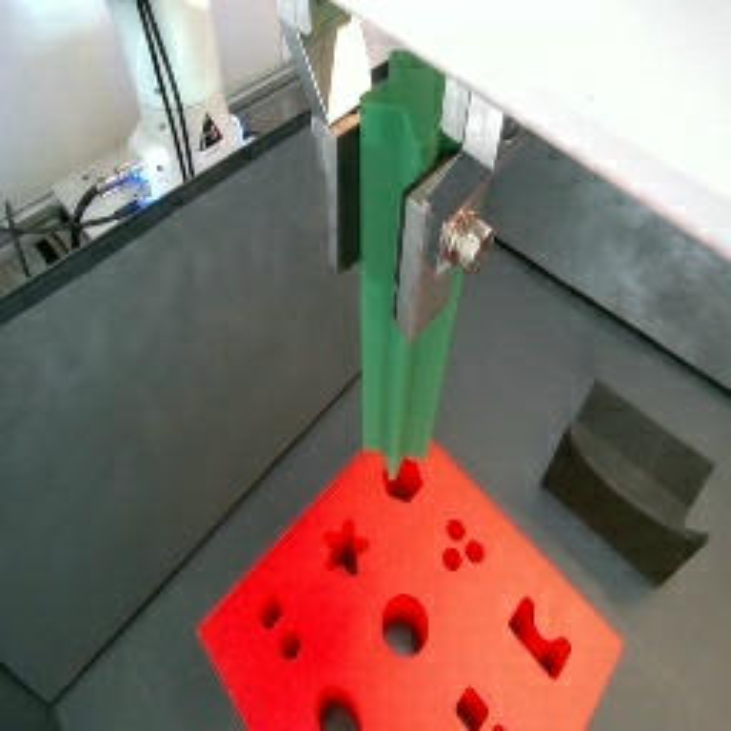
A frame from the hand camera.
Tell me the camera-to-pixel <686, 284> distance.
0.529 m.
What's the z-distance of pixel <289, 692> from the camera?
0.318 m.
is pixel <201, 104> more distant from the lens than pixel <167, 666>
Yes.
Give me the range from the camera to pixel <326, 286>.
0.499 m.
